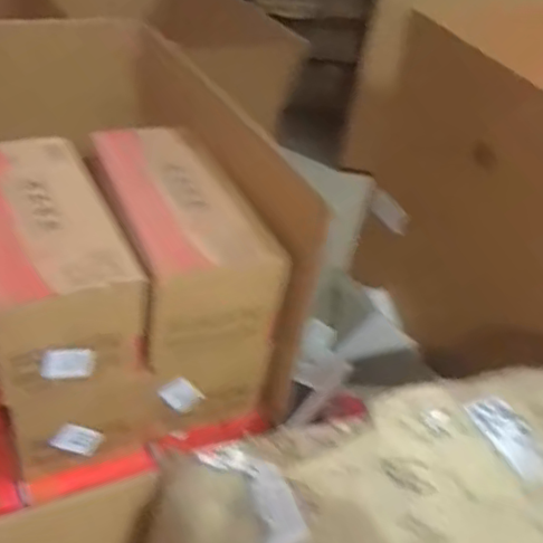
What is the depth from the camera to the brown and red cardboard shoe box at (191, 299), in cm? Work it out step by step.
Opposite edges: (164, 127), (245, 410)
Actual span parallel to the image plane ≈ 32.4 cm
Span in pixels = sqrt((245 - 164)^2 + (410 - 127)^2) = 294 px
Focal length ≈ 670 px
Distance = focal length * actual span / span in pixels = 670 * 32.4 / 294 = 73.8 cm
